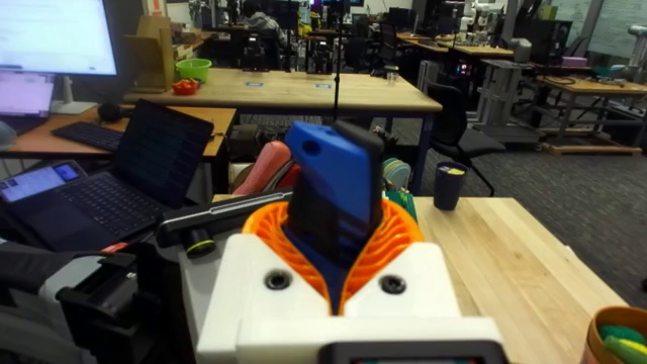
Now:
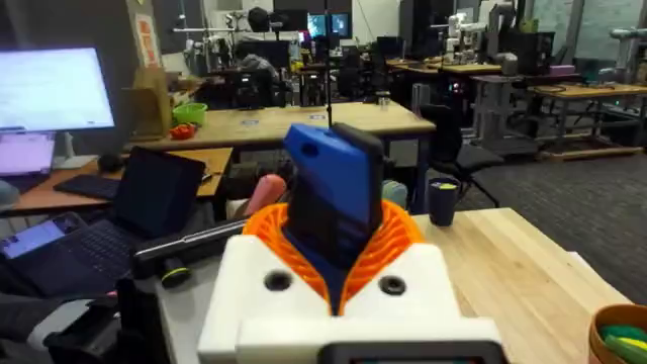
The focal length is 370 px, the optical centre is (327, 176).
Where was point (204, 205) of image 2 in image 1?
[204, 164]
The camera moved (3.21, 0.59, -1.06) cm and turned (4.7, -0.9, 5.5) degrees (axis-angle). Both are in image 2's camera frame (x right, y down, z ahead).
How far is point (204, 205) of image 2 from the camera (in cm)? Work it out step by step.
Same point in image 1: (204, 164)
Lens distortion: small
Corrected for the turn = (204, 164) rotated by (-4.7, 0.9, -5.5) degrees = (211, 206)
Disparity in x = 211 - 204 = 7 px, too small to triangulate
Depth by eye ≈ 127.7 cm
